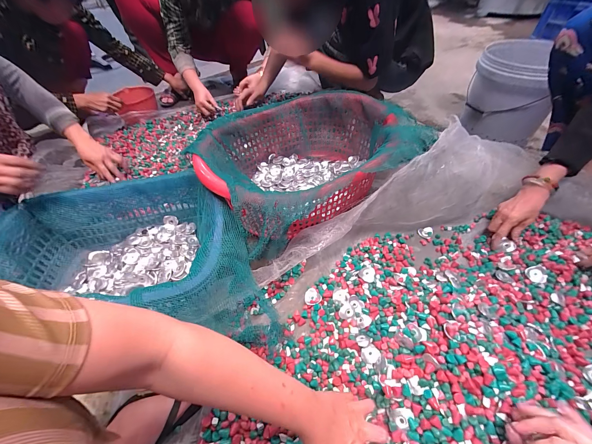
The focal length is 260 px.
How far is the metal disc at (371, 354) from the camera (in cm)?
48.6
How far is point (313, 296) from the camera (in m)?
0.56
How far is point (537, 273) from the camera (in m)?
0.55
